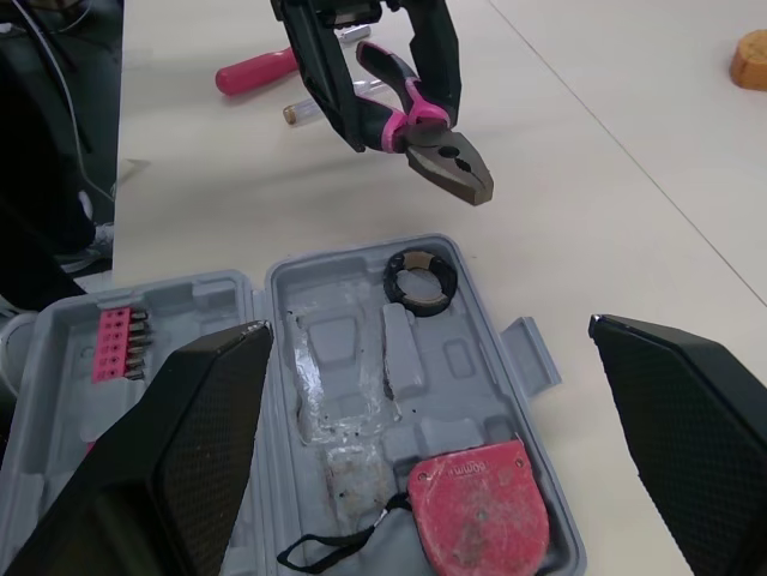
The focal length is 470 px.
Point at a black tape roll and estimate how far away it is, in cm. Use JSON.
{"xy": [416, 258], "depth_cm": 29.7}
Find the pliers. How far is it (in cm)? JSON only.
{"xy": [440, 153], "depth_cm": 20.1}
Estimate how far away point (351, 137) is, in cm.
21.4
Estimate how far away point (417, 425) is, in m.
0.238
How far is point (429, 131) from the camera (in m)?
0.209
